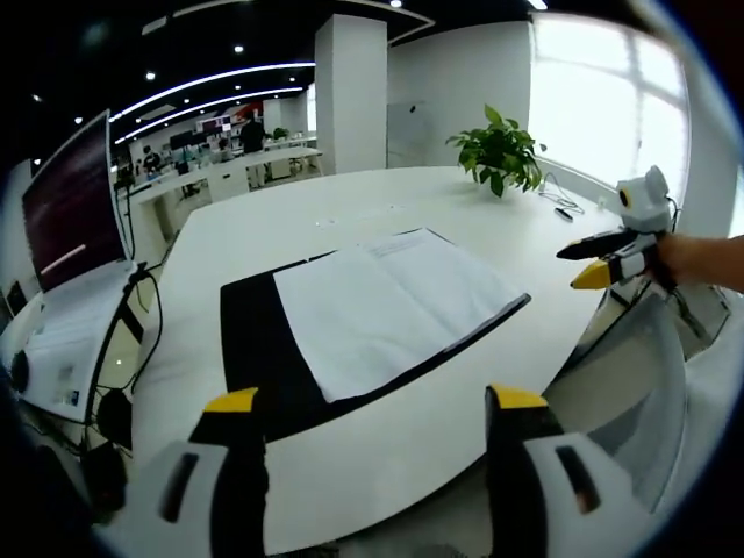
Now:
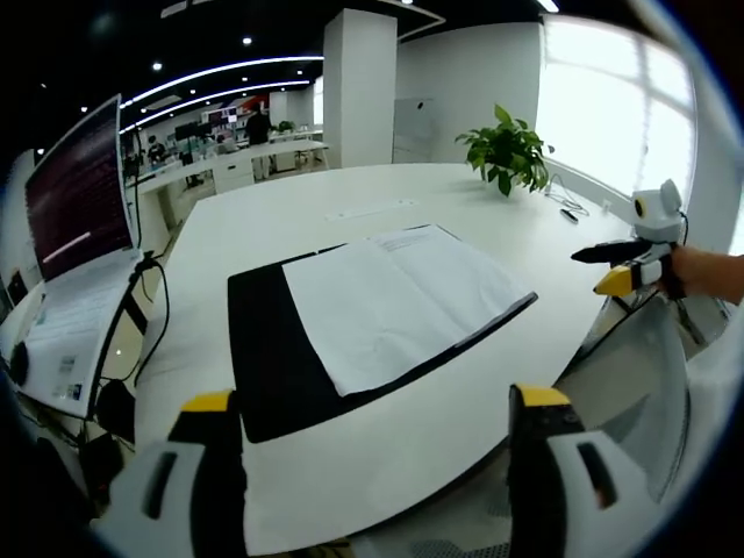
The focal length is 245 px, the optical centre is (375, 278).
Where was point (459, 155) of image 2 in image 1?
[451, 157]
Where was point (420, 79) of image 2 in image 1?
[412, 83]
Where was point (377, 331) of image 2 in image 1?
[365, 338]
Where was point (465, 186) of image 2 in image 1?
[458, 189]
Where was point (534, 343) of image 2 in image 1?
[526, 345]
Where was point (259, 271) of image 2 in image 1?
[251, 280]
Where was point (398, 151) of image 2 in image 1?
[391, 156]
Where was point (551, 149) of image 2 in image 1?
[543, 147]
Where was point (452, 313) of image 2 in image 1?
[442, 318]
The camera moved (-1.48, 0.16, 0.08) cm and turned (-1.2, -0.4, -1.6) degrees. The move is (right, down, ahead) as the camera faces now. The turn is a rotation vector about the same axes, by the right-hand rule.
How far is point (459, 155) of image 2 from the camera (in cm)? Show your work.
Match in image 1: (451, 157)
Lens distortion: too large to triangulate
Estimated depth ≈ 264.1 cm
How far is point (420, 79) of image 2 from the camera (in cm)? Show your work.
Match in image 1: (412, 83)
Lens distortion: too large to triangulate
Estimated depth ≈ 260.4 cm
